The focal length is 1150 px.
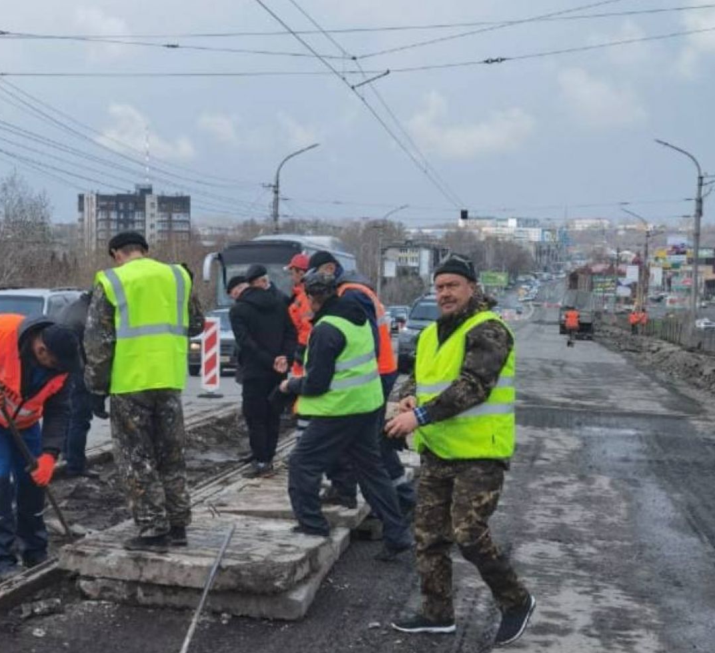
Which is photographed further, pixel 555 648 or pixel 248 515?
pixel 248 515

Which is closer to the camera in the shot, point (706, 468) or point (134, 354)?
point (134, 354)

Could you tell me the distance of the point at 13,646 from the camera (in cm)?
521

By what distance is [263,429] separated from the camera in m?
10.2

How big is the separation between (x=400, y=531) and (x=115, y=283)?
257 centimetres

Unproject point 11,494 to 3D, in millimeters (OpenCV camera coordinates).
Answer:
(-1994, 971, 6472)

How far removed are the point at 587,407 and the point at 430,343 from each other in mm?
14837

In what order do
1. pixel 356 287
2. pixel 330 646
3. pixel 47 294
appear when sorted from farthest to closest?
pixel 47 294
pixel 356 287
pixel 330 646

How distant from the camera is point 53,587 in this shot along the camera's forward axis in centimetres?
624

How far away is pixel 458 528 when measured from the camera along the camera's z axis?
5.47 m

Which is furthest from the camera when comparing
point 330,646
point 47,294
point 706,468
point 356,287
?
point 47,294

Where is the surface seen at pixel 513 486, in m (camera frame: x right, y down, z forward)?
(1.46, 1.51, 10.91)

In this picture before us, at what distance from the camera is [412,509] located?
8.47 meters

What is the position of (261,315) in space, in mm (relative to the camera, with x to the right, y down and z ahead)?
(-858, -94, 10162)

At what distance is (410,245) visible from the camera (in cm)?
8036

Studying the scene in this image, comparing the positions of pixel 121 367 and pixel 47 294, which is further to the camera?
pixel 47 294

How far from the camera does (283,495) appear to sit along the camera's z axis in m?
8.43

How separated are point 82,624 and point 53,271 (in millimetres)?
60474

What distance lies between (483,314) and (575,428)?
36.3 ft

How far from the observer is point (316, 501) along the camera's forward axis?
269 inches

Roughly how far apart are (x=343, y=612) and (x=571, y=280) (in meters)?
73.2

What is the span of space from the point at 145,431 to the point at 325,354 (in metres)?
1.17

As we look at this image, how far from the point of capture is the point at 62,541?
25.0ft
